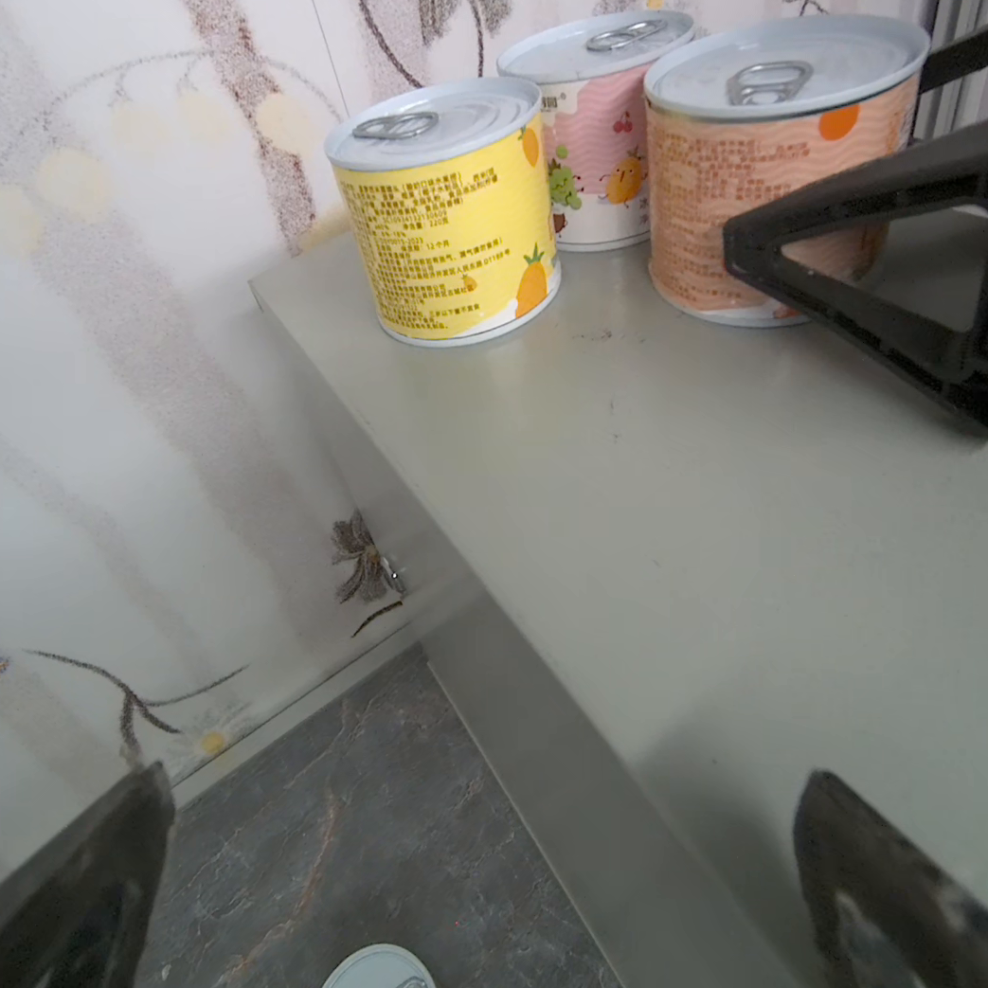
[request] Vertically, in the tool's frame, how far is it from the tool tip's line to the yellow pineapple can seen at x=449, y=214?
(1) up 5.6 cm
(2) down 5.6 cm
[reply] 1
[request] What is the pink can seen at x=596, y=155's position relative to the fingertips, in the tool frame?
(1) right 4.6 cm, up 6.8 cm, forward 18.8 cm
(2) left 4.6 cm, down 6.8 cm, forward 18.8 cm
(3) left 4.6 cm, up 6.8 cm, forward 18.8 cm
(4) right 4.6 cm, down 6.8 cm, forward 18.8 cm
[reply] 1
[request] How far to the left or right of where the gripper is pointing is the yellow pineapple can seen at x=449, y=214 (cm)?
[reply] Left 0.6 cm.
